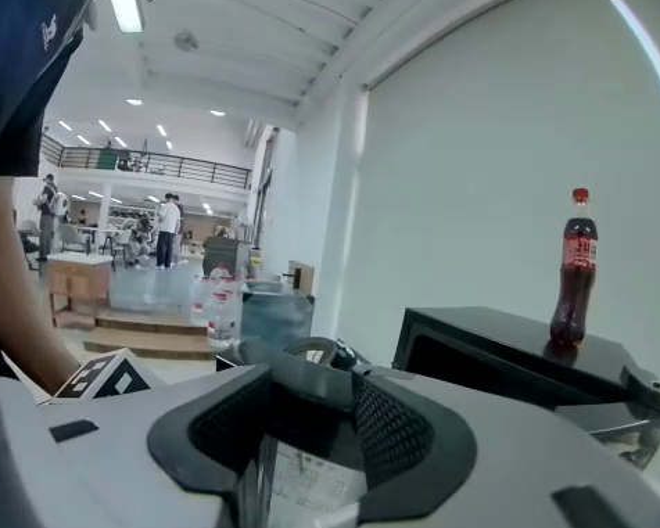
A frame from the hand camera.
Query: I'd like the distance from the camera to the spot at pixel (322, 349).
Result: 1.13 metres
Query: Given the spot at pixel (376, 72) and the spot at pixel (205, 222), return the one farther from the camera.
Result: The spot at pixel (205, 222)
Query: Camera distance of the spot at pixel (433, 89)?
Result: 0.90 metres
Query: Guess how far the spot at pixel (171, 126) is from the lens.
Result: 3.95 metres
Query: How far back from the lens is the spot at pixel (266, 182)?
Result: 4.88 metres
